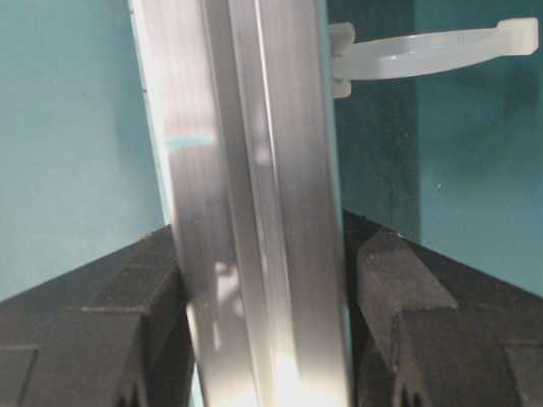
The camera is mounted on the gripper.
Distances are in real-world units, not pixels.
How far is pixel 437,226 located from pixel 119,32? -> approximately 0.096 m
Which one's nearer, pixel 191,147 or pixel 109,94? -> pixel 191,147
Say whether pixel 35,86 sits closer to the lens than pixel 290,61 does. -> no
